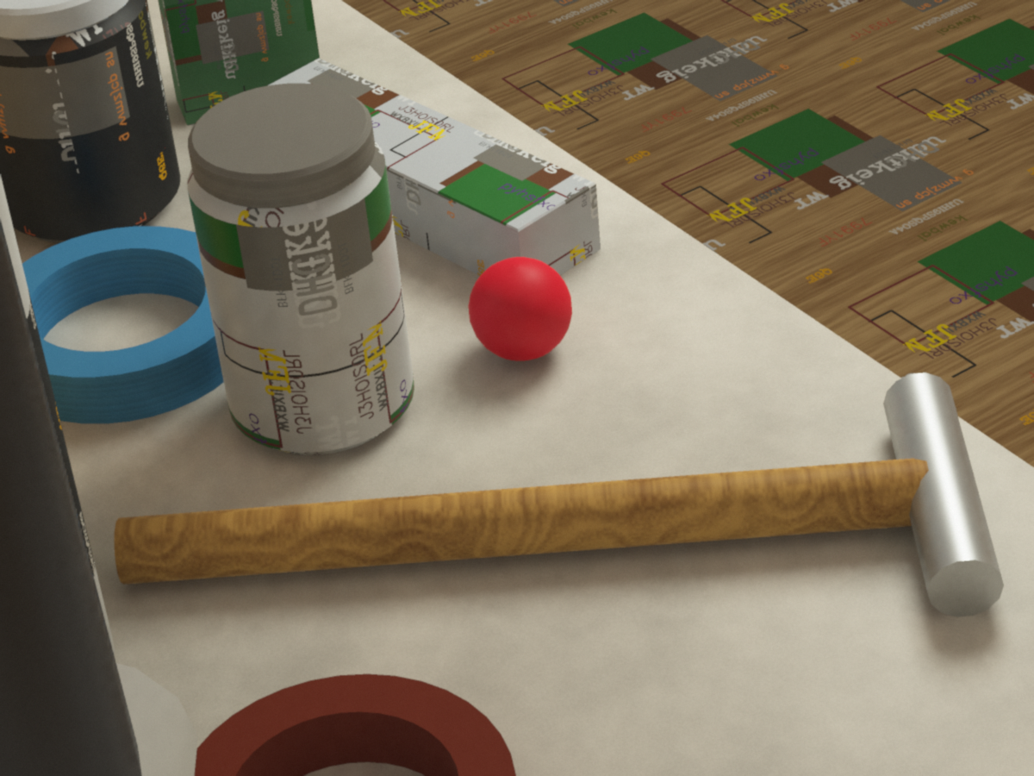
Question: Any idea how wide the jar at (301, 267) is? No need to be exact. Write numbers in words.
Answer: Seven centimetres.

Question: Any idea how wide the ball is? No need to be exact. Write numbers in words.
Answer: Four centimetres.

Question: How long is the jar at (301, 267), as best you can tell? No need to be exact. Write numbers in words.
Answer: Fifteen centimetres.

